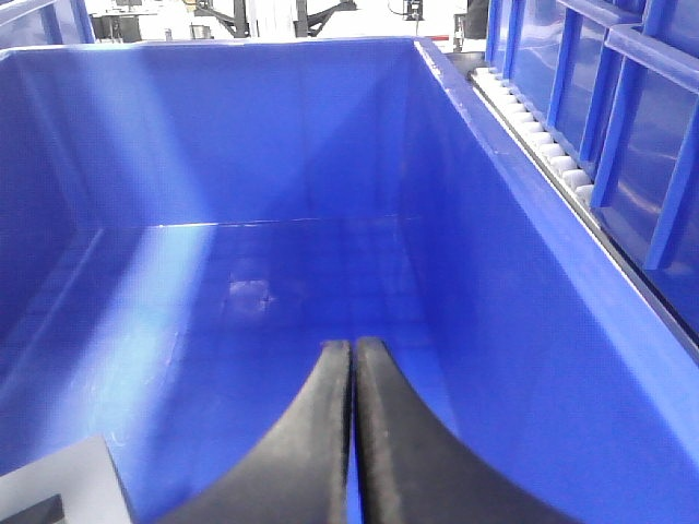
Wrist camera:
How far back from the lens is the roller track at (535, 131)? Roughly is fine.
around 69 centimetres
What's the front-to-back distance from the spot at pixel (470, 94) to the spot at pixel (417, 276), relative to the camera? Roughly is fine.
around 10 centimetres
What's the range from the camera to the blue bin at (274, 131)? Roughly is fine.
around 48 centimetres
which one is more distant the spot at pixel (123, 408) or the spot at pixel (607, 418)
the spot at pixel (123, 408)
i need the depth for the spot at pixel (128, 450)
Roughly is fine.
around 31 centimetres
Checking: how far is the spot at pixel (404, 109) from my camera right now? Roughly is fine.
around 48 centimetres
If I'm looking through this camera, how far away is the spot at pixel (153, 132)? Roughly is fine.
around 48 centimetres
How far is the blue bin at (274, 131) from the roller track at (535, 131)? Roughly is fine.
around 37 centimetres
